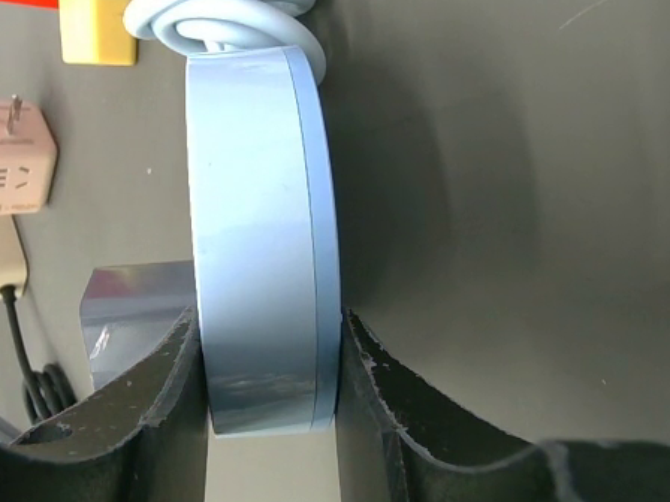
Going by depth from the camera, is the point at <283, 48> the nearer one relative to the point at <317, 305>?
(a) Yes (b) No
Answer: b
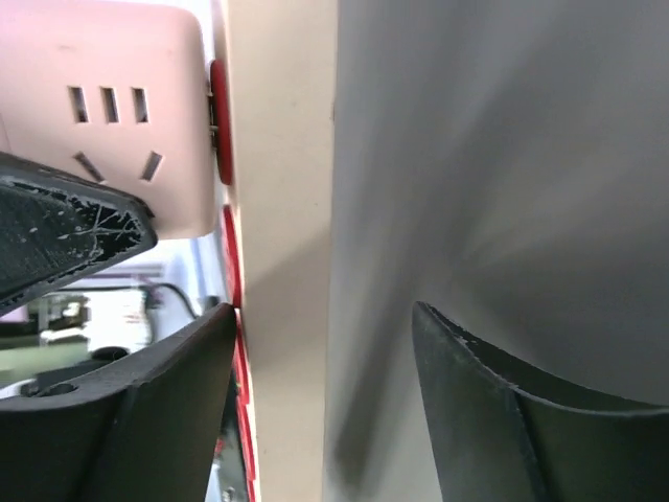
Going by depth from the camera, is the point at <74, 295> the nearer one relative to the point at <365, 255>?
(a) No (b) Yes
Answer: a
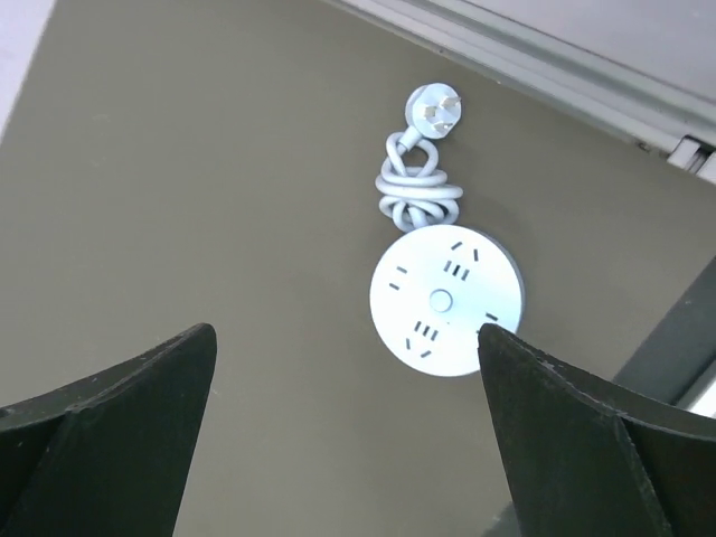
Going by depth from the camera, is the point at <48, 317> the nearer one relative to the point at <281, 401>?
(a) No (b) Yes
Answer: a
